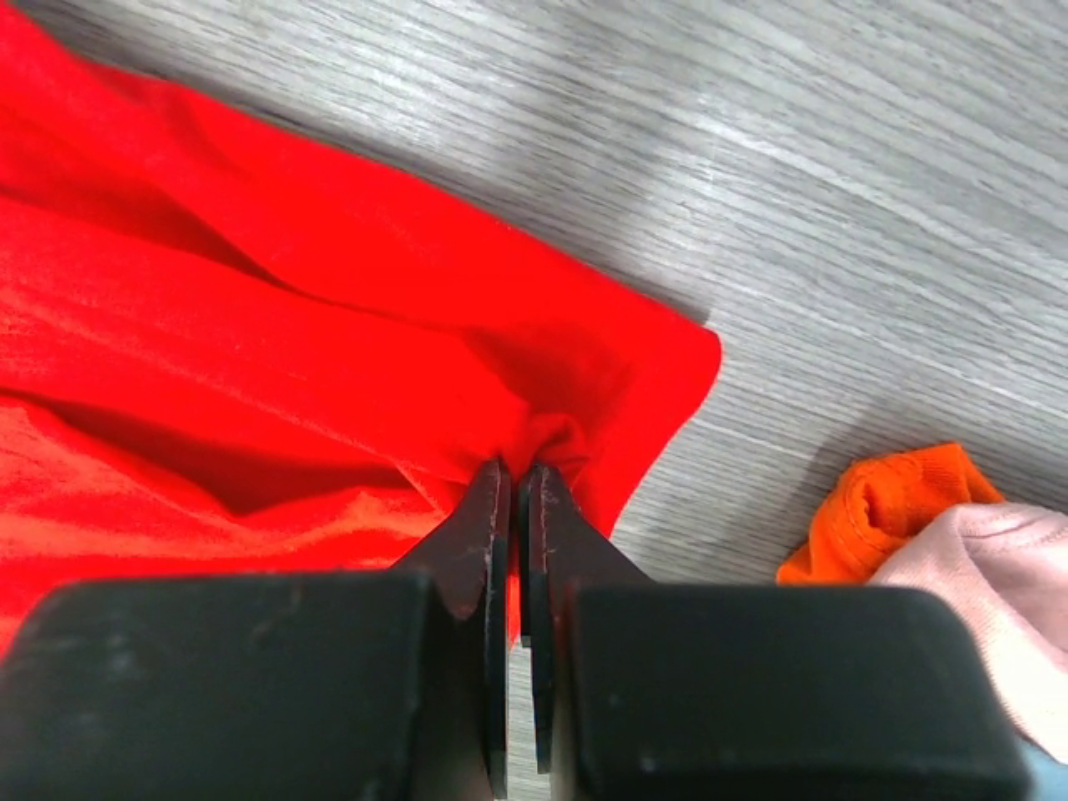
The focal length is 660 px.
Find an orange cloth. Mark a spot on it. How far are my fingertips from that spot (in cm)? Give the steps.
Where the fingertips would meet: at (524, 479), depth ≈ 14.9 cm
Orange cloth: at (885, 501), depth ≈ 16.3 cm
Forward = object depth − fingertip depth = 16.3 − 14.9 = 1.4 cm
Right of the fingertips ≈ 9.0 cm
Down from the fingertips ≈ 0.8 cm
Total distance = √(forward² + right² + down²) = √(1.4² + 9.0² + 0.8²) = 9.1 cm
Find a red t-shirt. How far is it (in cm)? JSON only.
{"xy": [202, 334], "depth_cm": 14.7}
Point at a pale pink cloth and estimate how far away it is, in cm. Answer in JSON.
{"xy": [985, 584], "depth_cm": 13.6}
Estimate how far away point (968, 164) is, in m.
0.137
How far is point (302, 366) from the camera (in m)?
0.151
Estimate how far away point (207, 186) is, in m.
0.132
